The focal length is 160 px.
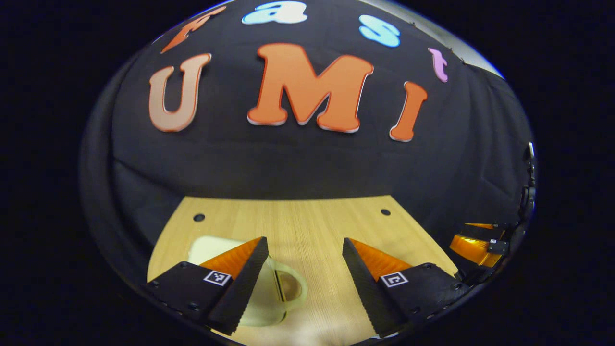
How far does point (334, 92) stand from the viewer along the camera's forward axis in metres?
0.333

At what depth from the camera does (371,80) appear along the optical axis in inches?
12.02

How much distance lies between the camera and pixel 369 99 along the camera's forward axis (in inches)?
13.47

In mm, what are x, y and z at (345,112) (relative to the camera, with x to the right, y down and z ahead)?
(104, -192, 369)

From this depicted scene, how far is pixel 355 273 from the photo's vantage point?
0.285ft

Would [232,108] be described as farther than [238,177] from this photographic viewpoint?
No

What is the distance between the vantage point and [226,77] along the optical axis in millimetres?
279

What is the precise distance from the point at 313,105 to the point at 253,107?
0.154 metres

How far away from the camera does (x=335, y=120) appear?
0.383m

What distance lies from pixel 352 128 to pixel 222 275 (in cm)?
43.8

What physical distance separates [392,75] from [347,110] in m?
0.198

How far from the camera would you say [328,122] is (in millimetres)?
386

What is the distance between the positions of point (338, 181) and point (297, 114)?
0.951 feet

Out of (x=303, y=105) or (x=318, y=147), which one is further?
(x=318, y=147)

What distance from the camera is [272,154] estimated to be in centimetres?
44.1

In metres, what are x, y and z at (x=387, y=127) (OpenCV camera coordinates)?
(0.250, -0.171, 0.403)

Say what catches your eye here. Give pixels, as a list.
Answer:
- wooden table (312, 221)
- small cream suitcase (207, 246)
